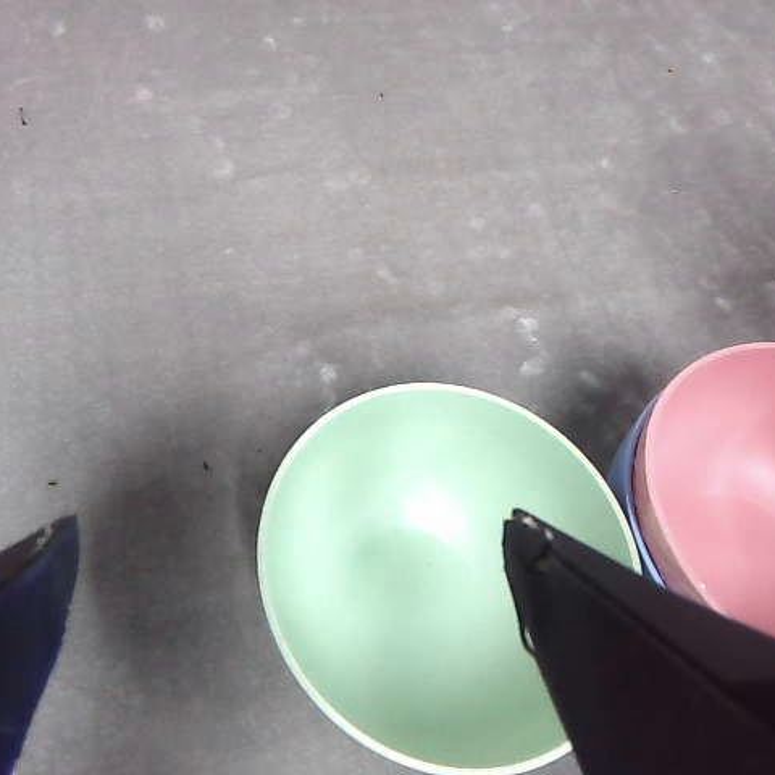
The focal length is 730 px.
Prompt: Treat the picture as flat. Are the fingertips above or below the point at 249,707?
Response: Above.

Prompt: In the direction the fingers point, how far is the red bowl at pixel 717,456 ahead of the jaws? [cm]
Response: 21.5 cm.

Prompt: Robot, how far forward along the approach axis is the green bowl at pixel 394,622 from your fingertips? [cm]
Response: 15.8 cm.

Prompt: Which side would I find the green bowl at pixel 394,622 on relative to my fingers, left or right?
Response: Right.

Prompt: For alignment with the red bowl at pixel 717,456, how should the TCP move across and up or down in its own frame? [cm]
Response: Right 21.0 cm / down 8.7 cm.

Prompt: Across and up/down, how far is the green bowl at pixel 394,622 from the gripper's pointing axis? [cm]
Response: Right 4.6 cm / down 14.3 cm.

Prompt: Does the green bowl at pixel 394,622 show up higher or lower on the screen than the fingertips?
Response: Lower.

